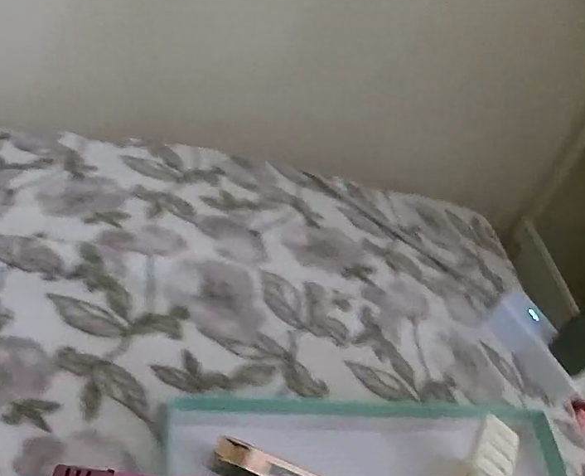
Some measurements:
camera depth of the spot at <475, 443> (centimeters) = 29.3
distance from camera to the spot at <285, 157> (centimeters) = 58.1
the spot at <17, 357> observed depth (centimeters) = 27.7
